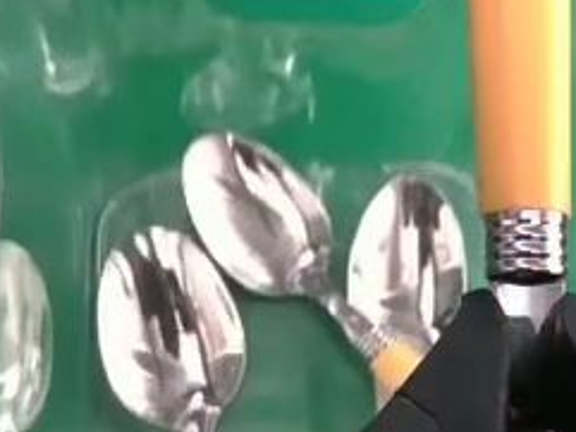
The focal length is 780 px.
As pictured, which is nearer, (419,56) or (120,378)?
(120,378)

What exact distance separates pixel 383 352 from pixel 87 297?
0.099m

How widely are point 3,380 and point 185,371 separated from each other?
0.183ft

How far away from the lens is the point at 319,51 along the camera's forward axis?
33.2 cm

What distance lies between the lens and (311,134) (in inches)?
12.24

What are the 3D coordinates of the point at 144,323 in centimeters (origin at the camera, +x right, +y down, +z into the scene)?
(-4.2, 3.3, 25.3)

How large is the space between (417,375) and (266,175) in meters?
0.202

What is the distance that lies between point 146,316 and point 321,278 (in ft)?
0.188

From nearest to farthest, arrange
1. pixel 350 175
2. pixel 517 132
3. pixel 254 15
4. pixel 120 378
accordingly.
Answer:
pixel 517 132 < pixel 120 378 < pixel 350 175 < pixel 254 15

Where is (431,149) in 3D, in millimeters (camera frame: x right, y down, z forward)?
(58, -27, 311)

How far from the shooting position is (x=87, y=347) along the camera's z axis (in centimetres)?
26.9

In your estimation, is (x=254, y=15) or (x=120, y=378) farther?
(x=254, y=15)

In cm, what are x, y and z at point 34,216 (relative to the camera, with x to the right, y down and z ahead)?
(-8.3, 0.0, 29.0)

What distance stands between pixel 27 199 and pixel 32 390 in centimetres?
6.8

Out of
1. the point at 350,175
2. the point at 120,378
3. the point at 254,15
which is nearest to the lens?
the point at 120,378

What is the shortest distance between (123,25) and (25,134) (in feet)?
0.200

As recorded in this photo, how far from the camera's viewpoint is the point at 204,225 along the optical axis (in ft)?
0.881

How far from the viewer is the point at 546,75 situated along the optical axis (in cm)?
10.1

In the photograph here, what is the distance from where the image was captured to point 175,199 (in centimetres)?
29.5

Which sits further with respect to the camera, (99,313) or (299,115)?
(299,115)

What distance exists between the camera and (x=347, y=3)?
0.346 metres

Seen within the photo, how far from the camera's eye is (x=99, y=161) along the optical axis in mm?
302

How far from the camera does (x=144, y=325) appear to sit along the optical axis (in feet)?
0.830
